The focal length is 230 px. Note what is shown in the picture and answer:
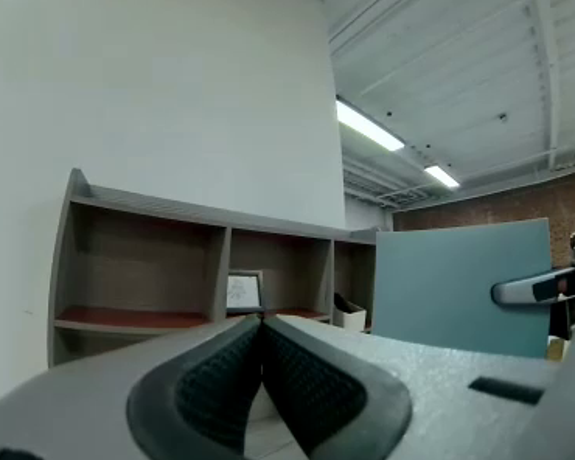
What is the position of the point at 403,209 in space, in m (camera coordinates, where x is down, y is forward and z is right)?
(-0.451, 5.329, 2.730)

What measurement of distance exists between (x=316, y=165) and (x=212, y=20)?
0.677 m

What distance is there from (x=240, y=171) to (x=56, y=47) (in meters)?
0.642

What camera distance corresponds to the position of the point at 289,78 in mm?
831

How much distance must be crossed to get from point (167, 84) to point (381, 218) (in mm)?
5326

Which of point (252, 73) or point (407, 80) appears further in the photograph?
point (407, 80)

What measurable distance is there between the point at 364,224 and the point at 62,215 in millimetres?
4939

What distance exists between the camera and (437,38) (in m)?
1.367

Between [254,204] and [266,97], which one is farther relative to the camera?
[266,97]

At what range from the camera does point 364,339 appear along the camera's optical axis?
0.090 metres

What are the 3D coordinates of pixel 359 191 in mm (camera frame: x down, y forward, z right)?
(-731, 4546, 1432)

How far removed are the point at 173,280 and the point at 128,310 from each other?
0.395ft

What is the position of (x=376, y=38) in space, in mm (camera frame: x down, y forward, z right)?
(-1453, 1442, 745)

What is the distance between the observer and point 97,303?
394mm

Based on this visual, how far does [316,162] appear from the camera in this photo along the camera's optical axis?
860 mm

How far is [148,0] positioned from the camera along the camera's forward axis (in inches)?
18.93

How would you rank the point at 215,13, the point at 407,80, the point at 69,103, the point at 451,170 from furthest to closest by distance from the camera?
1. the point at 451,170
2. the point at 407,80
3. the point at 215,13
4. the point at 69,103

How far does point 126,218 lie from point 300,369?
488mm

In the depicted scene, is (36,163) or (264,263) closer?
(36,163)

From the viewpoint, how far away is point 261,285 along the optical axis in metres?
0.629

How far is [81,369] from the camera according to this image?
2.12 inches

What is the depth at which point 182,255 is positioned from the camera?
1.706 ft

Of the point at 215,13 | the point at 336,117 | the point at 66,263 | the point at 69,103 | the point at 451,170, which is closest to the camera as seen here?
the point at 66,263
